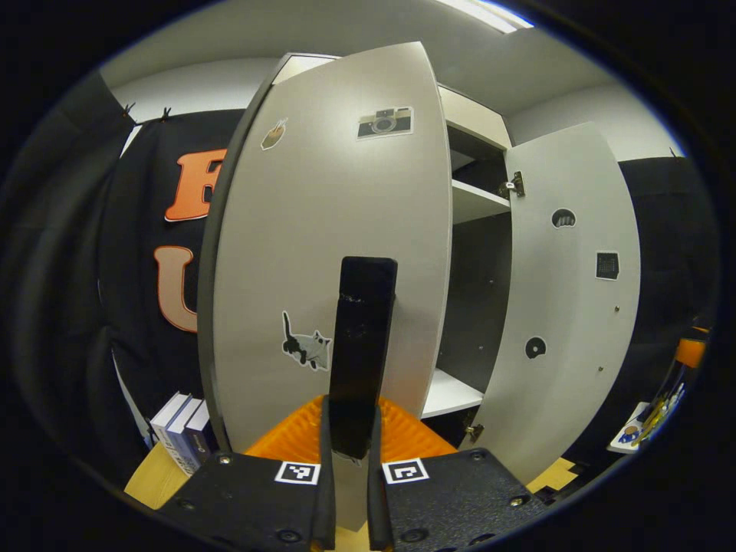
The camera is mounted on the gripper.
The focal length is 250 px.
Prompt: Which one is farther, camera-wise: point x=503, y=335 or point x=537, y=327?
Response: Point x=503, y=335.

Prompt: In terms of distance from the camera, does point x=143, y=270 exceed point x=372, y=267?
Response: Yes.

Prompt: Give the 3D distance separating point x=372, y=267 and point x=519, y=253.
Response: ~35.7cm.

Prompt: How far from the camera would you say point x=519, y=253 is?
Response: ~36.4cm.

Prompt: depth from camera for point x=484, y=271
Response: ~44.9cm.

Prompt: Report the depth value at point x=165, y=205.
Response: ~51.6cm.

